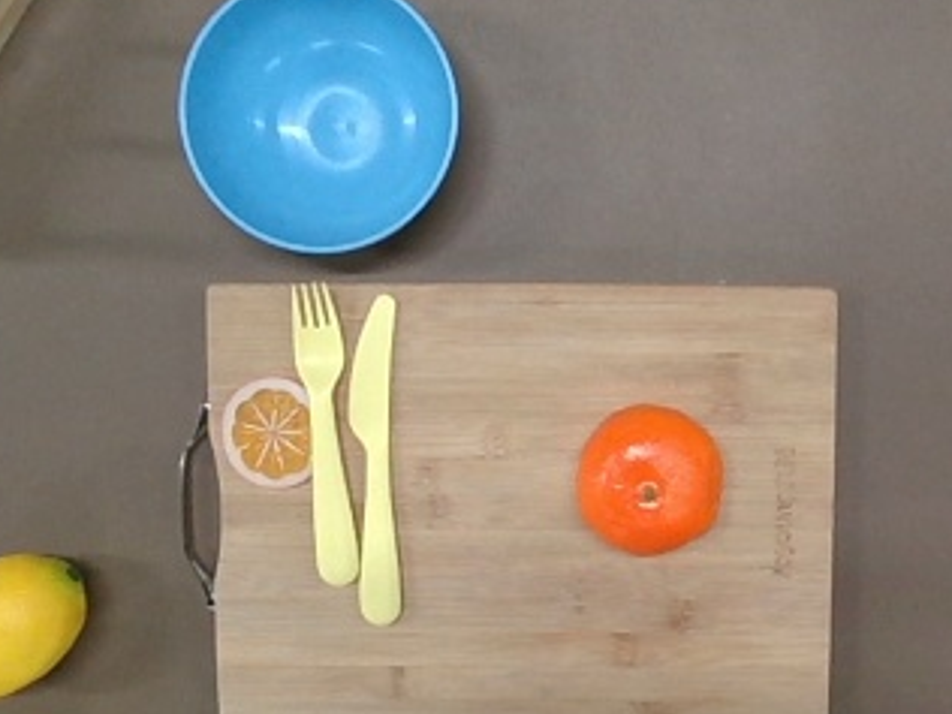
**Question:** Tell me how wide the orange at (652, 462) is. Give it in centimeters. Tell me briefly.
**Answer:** The orange at (652, 462) is roughly 7.0 cm across.

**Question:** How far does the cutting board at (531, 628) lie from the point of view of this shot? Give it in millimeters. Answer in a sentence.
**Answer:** The cutting board at (531, 628) appears at a camera distance of 619 mm.

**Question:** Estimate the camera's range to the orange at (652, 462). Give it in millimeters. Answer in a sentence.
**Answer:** The orange at (652, 462) appears at a camera distance of 556 mm.

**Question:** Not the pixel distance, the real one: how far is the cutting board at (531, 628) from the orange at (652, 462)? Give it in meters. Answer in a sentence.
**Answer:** In the real scene, the cutting board at (531, 628) and the orange at (652, 462) are separated by 0.128 m, point to point.

